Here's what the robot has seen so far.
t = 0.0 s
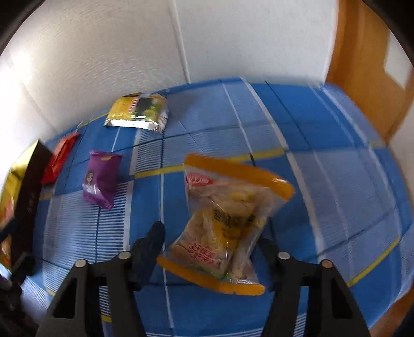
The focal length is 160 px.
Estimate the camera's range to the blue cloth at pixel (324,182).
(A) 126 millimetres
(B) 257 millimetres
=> A
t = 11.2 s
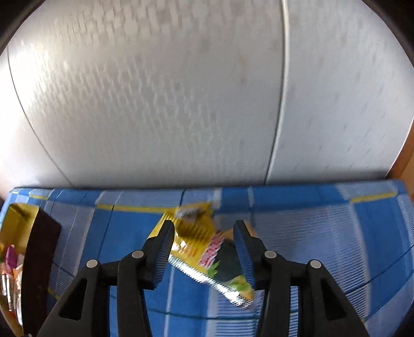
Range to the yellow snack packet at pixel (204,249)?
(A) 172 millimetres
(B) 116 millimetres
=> B
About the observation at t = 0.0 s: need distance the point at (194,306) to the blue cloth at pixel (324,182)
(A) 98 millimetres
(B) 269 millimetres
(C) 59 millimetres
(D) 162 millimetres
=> D
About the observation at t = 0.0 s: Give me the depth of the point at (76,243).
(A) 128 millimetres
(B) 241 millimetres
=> A
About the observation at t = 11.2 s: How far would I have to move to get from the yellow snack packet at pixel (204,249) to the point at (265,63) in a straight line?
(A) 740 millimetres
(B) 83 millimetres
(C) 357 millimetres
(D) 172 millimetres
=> D
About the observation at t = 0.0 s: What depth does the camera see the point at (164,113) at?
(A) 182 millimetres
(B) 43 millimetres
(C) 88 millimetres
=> A
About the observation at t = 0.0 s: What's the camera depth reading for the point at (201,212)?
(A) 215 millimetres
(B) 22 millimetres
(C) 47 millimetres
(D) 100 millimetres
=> D
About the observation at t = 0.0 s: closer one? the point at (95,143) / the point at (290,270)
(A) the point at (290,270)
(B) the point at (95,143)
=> A
